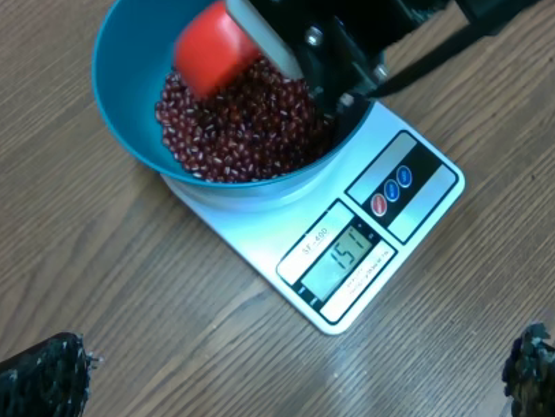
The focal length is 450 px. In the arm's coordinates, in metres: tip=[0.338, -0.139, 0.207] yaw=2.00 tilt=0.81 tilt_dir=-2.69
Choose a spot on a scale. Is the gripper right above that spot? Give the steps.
Scale: at (327, 234)
Going straight down, the gripper lands at: (306, 362)
Gap right in the picture ≈ 0.012 m
Gap up in the picture ≈ 0.082 m
Picture right, in the arm's axes = (cos(yaw), sin(yaw)) = (cos(2.00), sin(2.00)) = (-0.416, 0.909)
Picture up, in the arm's axes = (-sin(yaw), cos(yaw)) = (-0.909, -0.416)
Move = gap right × picture right + gap up × picture up = 0.012 × (-0.416, 0.909) + 0.082 × (-0.909, -0.416) = (-0.080, -0.023) m
New position = tip + move = (0.338, -0.139) + (-0.080, -0.023) = (0.258, -0.162) m
Length of the move = √((-0.080)² + (-0.023)²) = 0.083 m
Lined up (within 0.02 m)? 0.083 ≥ 0.02, so no
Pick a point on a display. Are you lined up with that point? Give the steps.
Display: at (346, 253)
Going straight down, the gripper lands at: (306, 362)
Gap right in the picture ≈ 0.025 m
Gap up in the picture ≈ 0.070 m
Picture right, in the arm's axes = (cos(yaw), sin(yaw)) = (cos(2.00), sin(2.00)) = (-0.416, 0.909)
Picture up, in the arm's axes = (-sin(yaw), cos(yaw)) = (-0.909, -0.416)
Move = gap right × picture right + gap up × picture up = 0.025 × (-0.416, 0.909) + 0.070 × (-0.909, -0.416) = (-0.074, -0.006) m
New position = tip + move = (0.338, -0.139) + (-0.074, -0.006) = (0.264, -0.145) m
Length of the move = √((-0.074)² + (-0.006)²) = 0.074 m
Lined up (within 0.02 m)? 0.074 ≥ 0.02, so no
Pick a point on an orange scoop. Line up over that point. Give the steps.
Orange scoop: at (215, 49)
Going straight down, the gripper lands at: (306, 362)
Gap right in the picture ≈ -0.043 m
Gap up in the picture ≈ 0.133 m
Picture right, in the arm's axes = (cos(yaw), sin(yaw)) = (cos(2.00), sin(2.00)) = (-0.416, 0.909)
Picture up, in the arm's axes = (-sin(yaw), cos(yaw)) = (-0.909, -0.416)
Move = gap right × picture right + gap up × picture up = -0.043 × (-0.416, 0.909) + 0.133 × (-0.909, -0.416) = (-0.103, -0.094) m
New position = tip + move = (0.338, -0.139) + (-0.103, -0.094) = (0.235, -0.233) m
Length of the move = √((-0.103)² + (-0.094)²) = 0.139 m
Lined up before the move (within 0.02 m)? 0.139 ≥ 0.02, so no
